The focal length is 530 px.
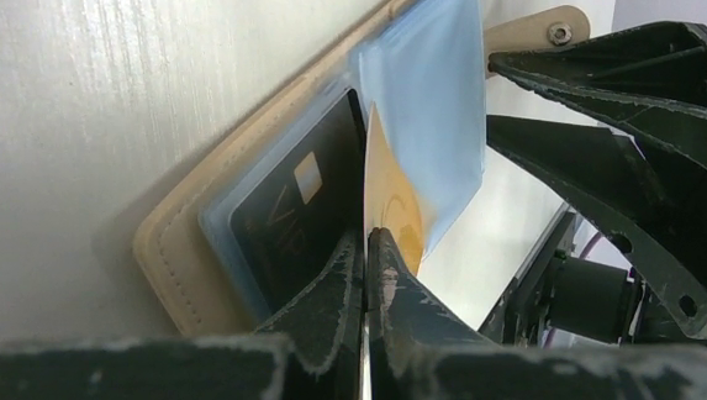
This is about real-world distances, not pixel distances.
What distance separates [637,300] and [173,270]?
39.7cm

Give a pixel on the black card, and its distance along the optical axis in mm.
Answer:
[294,211], 127 mm

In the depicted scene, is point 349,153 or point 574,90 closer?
point 349,153

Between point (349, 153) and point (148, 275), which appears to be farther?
point (349, 153)

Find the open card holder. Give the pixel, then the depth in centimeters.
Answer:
[193, 266], 11.1 centimeters

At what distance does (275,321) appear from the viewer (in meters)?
0.09

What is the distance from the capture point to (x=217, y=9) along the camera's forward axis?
0.349 feet

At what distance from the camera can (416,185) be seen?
181mm

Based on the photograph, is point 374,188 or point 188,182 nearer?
point 188,182

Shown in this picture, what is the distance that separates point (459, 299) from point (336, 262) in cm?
18.4

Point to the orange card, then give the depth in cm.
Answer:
(391, 199), 15.9 cm

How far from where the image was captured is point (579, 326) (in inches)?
16.72

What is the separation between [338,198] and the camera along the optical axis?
14.1cm

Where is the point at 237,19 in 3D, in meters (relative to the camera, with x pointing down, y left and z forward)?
(-0.038, 0.024, 0.111)

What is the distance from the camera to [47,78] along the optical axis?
8.2 cm

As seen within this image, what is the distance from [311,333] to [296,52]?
0.247 ft

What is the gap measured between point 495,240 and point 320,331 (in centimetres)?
25.9

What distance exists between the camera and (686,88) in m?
0.19

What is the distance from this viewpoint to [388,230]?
0.14m

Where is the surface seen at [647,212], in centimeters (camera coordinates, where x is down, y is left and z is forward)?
(0.5, -11.4, 20.2)
